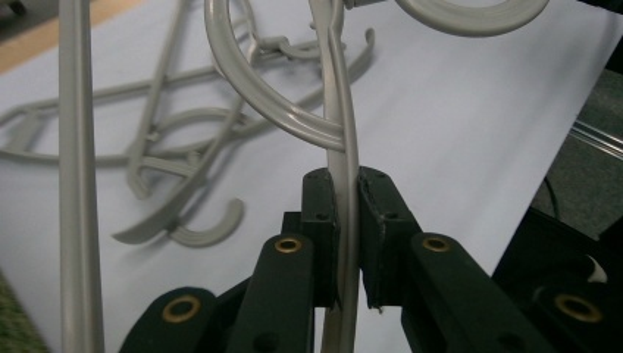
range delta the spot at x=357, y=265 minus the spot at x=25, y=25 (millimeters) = -1250
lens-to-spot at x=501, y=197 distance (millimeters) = 260
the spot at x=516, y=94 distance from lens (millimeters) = 320
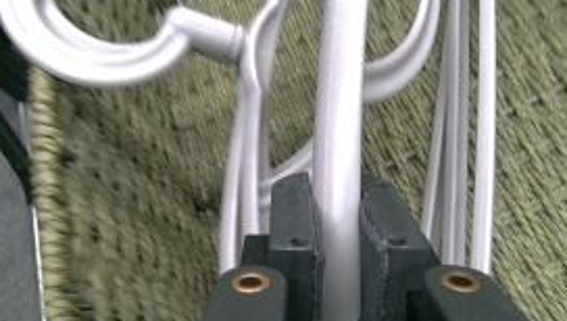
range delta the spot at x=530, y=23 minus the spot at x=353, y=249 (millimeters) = 145
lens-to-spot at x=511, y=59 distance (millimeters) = 228
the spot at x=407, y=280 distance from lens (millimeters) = 77
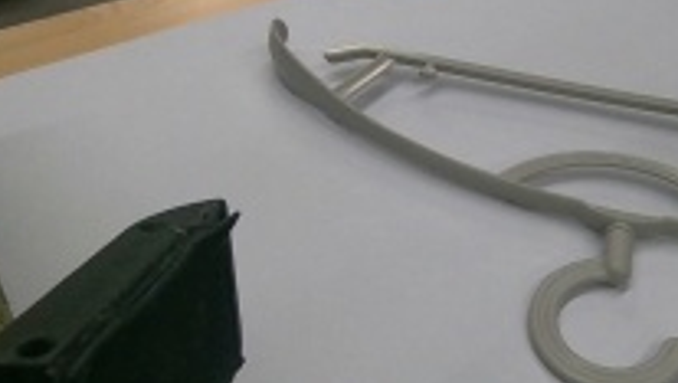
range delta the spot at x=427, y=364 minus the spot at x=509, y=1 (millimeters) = -212
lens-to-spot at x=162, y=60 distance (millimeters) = 424
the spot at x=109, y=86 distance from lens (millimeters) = 404
